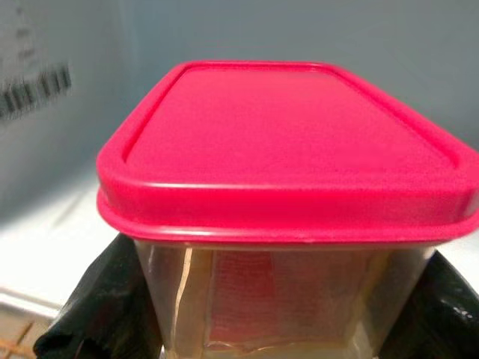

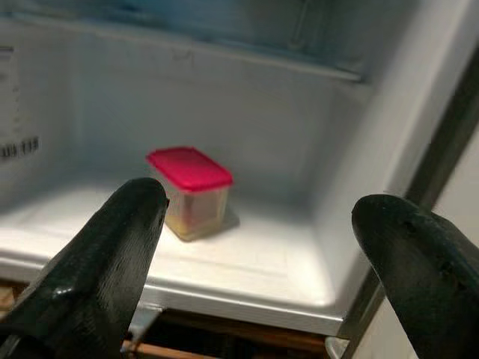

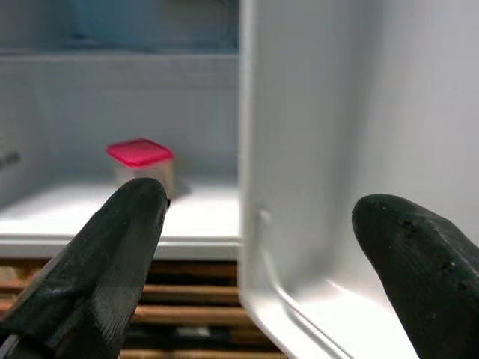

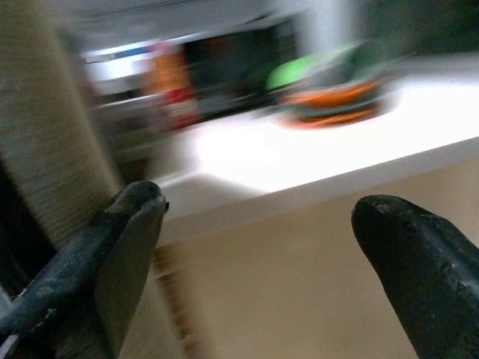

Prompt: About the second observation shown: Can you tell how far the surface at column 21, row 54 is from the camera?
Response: Approx. 298 millimeters

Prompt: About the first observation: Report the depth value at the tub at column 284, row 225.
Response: Approx. 52 millimeters

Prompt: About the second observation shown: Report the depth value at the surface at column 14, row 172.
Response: Approx. 316 millimeters

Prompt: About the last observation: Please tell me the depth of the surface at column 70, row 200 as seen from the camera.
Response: Approx. 76 millimeters

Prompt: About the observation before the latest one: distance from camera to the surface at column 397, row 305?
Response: Approx. 78 millimeters

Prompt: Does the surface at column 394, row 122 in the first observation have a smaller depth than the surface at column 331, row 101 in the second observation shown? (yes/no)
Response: Yes

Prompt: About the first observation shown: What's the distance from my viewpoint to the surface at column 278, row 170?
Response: Approx. 53 millimeters

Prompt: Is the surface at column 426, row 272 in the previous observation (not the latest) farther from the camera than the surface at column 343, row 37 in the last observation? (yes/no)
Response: No

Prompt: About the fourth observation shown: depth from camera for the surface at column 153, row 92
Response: Approx. 871 millimeters

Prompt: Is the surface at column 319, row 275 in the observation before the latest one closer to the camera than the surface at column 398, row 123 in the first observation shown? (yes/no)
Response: No

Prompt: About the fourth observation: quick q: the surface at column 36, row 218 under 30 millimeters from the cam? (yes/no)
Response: No

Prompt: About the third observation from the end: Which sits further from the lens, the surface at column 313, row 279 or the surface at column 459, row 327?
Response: The surface at column 313, row 279

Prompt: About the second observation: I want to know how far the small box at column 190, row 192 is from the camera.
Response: Approx. 274 millimeters

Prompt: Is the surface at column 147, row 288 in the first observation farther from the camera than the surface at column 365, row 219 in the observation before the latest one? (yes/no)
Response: No

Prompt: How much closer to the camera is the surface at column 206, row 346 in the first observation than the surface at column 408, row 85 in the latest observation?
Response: 608 millimeters

